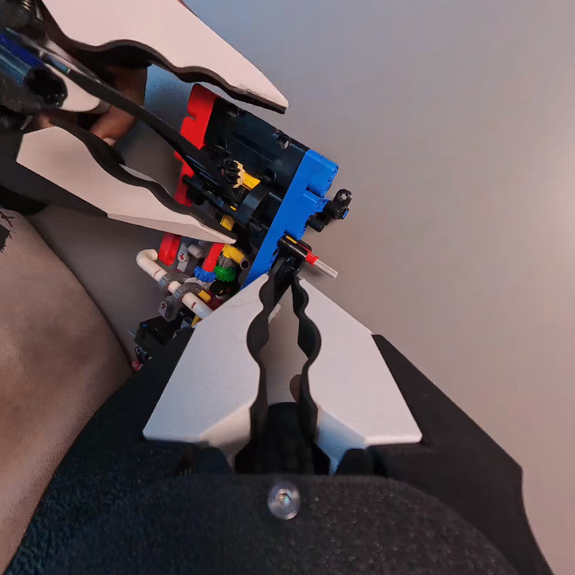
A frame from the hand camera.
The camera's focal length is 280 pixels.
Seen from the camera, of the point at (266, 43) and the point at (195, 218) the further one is the point at (266, 43).
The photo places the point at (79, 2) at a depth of 11cm.
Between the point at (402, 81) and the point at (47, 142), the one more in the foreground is the point at (47, 142).
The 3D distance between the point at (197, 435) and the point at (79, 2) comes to 16cm.
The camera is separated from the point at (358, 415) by 7cm.
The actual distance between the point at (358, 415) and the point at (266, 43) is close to 21cm.
